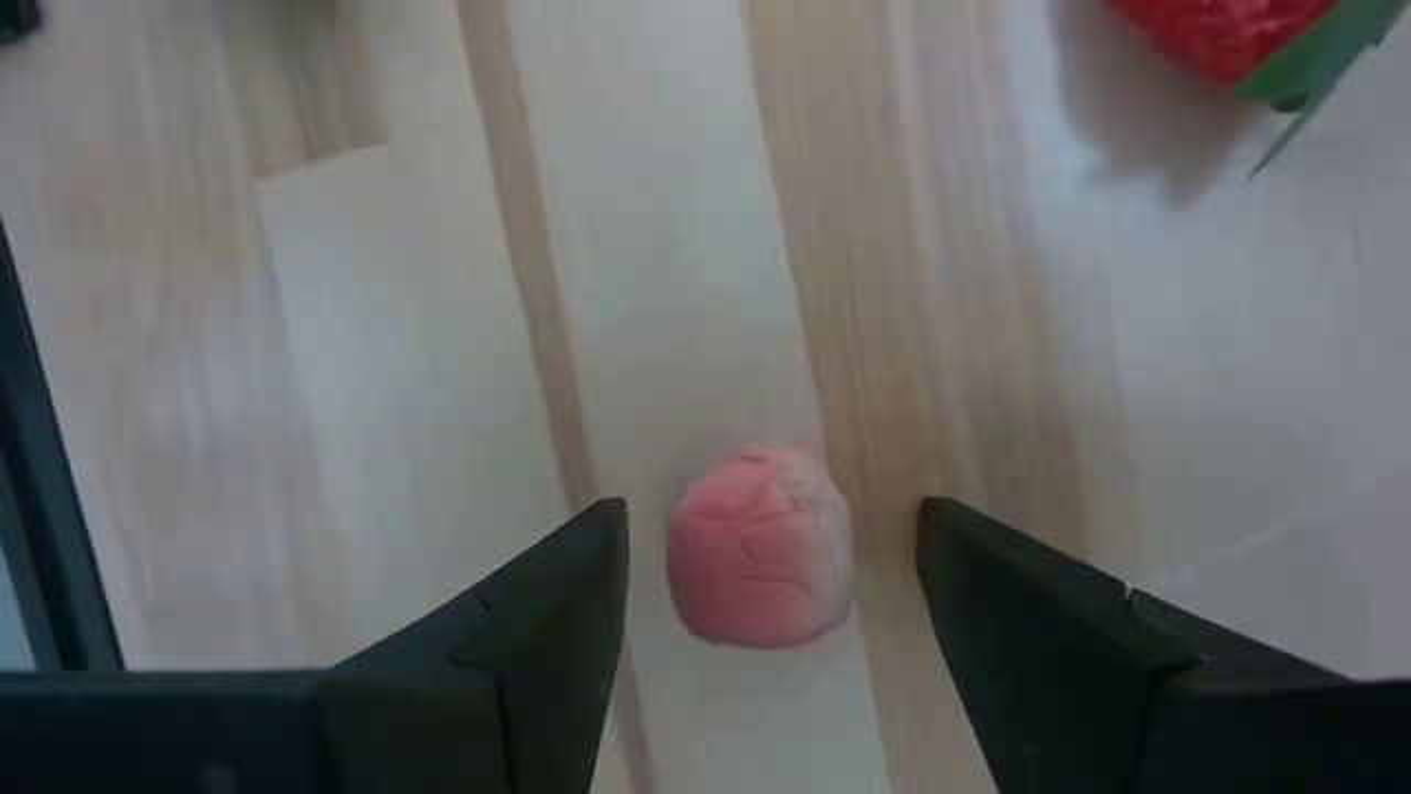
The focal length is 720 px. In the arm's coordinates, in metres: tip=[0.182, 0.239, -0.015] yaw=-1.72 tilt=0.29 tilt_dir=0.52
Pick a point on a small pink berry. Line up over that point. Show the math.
Small pink berry: at (759, 548)
Where the gripper would land: (778, 524)
Offset right in the image: about -0.001 m
Offset up in the image: about 0.001 m
Image right, in the arm's axes = (cos(yaw), sin(yaw)) = (cos(-1.72), sin(-1.72)) = (-0.149, -0.989)
Image up, in the arm's axes = (-sin(yaw), cos(yaw)) = (0.989, -0.149)
Move = offset right * image right + offset up * image up = -0.001 * (-0.149, -0.989) + 0.001 * (0.989, -0.149) = (0.001, 0.001) m
Goal = tip + move = (0.182, 0.239) + (0.001, 0.001) = (0.183, 0.240) m
Distance to move = sqrt(0.001^2 + 0.001^2) = 0.001 m
Lined up to begin with (within 0.02 m)? 0.001 < 0.02, so yes
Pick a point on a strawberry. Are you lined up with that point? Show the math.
Strawberry: at (1224, 40)
Where the gripper would land: (778, 524)
Offset right in the image: about 0.051 m
Offset up in the image: about 0.063 m
Image right, in the arm's axes = (cos(yaw), sin(yaw)) = (cos(-1.72), sin(-1.72)) = (-0.149, -0.989)
Image up, in the arm's axes = (-sin(yaw), cos(yaw)) = (0.989, -0.149)
Move = offset right * image right + offset up * image up = 0.051 * (-0.149, -0.989) + 0.063 * (0.989, -0.149) = (0.055, -0.060) m
Goal = tip + move = (0.182, 0.239) + (0.055, -0.060) = (0.237, 0.179) m
Distance to move = sqrt(0.055^2 + (-0.060)^2) = 0.081 m
Lined up (within 0.02 m)? 0.081 >= 0.02, so no
